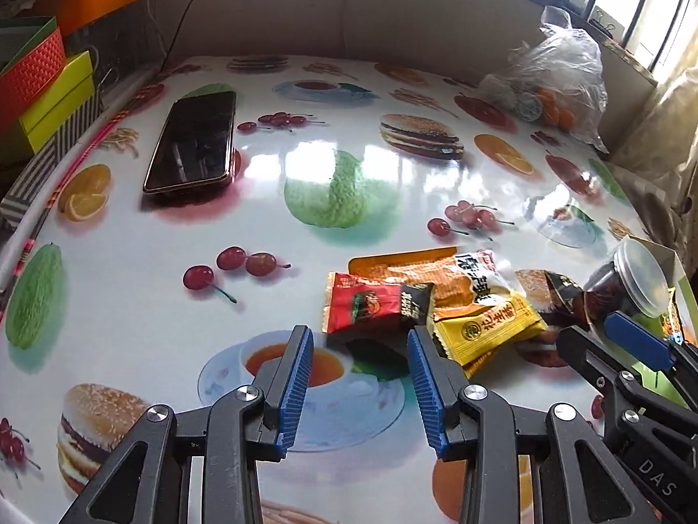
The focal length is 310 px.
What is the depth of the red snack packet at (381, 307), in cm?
17.4
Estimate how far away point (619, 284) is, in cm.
17.2
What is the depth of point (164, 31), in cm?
32.7
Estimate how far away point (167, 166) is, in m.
0.212
